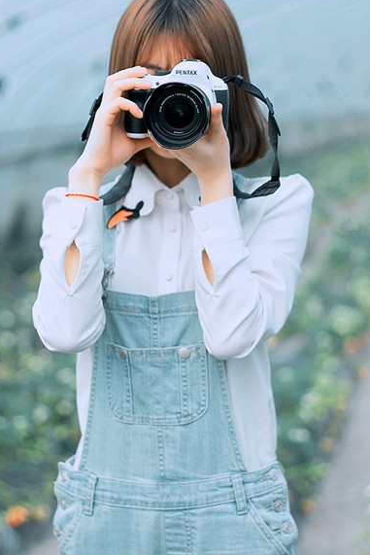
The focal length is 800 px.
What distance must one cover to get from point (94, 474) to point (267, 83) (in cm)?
954

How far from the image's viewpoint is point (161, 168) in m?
1.38

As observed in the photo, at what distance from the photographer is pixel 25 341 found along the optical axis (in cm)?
526

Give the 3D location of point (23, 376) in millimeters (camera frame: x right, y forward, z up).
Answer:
(-896, 4494, -548)

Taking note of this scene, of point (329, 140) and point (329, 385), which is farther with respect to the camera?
point (329, 140)

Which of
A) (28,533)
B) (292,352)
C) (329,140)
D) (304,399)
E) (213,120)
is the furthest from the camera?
(329,140)

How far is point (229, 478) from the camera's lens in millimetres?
1250

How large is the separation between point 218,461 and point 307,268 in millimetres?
6954

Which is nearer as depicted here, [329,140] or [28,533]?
[28,533]

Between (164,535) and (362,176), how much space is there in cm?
1266

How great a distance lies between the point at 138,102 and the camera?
1218 millimetres

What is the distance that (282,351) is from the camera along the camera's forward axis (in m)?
5.41

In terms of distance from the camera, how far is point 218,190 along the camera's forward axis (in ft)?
4.03

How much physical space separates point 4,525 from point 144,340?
226 cm

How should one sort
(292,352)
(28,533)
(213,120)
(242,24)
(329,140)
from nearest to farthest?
1. (213,120)
2. (28,533)
3. (292,352)
4. (242,24)
5. (329,140)

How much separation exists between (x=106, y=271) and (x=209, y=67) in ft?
1.22

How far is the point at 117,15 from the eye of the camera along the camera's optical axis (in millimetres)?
5532

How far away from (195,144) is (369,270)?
19.3 ft

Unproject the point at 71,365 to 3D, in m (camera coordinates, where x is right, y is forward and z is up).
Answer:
(-0.64, 4.52, -0.49)

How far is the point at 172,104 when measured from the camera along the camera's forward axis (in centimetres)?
116

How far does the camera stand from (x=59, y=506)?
1350 mm

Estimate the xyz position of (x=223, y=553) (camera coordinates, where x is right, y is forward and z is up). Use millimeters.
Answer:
(59, 1227, -413)

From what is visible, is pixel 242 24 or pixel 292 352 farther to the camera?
pixel 242 24
